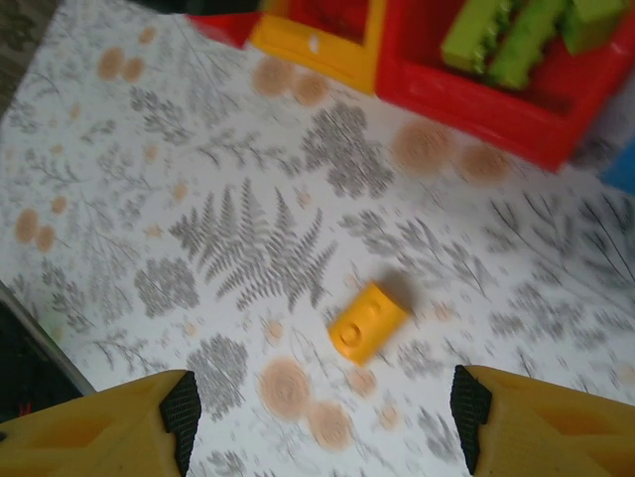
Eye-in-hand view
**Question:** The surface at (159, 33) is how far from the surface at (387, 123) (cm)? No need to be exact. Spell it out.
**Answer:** Twenty-eight centimetres

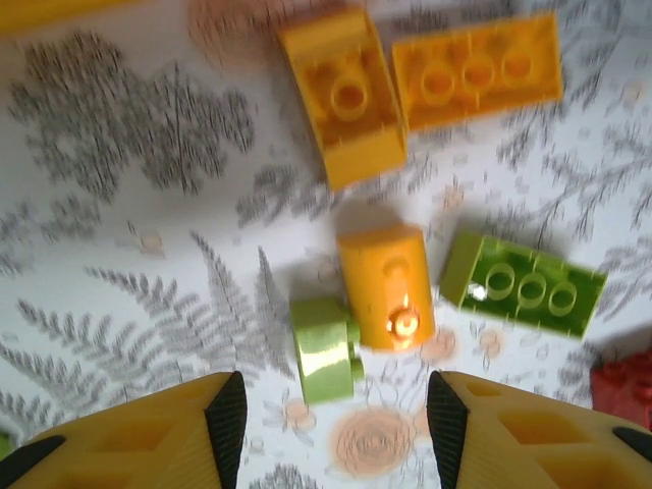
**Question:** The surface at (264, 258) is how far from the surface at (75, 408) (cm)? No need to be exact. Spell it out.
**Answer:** Ten centimetres

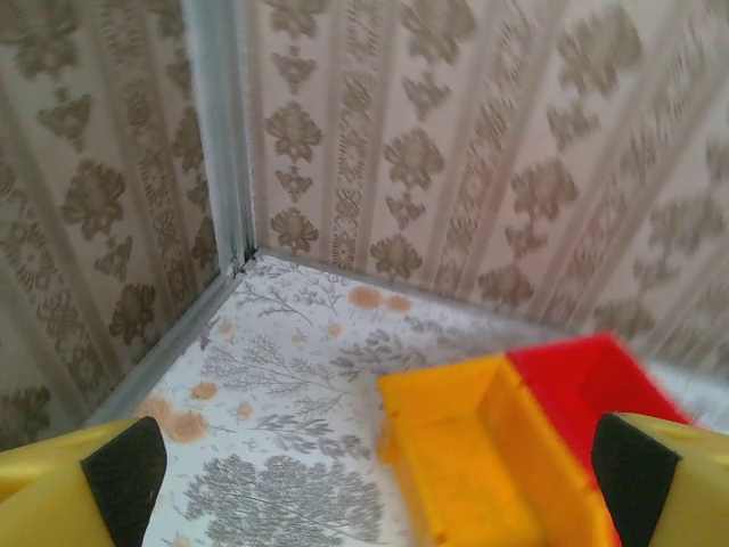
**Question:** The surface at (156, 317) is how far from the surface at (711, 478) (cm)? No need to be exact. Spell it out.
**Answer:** Fifty-three centimetres

